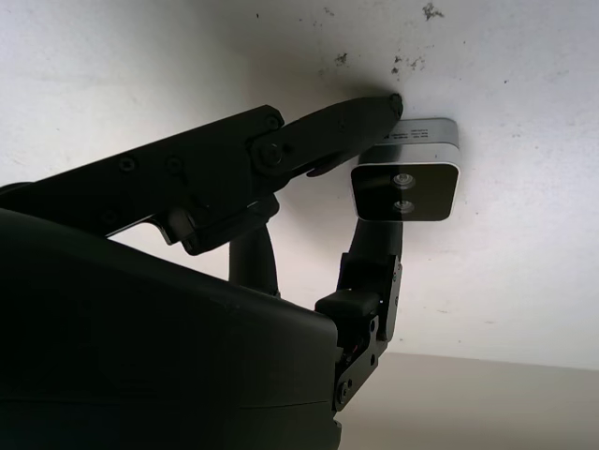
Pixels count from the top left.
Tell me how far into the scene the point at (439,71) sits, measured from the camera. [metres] Approx. 0.134 m.
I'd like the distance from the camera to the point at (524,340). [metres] Approx. 0.430 m.
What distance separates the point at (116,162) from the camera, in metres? Approx. 0.071 m.
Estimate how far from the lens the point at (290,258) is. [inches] Approx. 11.8 in.
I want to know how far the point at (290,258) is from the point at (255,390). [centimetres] Approx. 22.8 cm.
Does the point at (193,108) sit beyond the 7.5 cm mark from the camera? Yes.
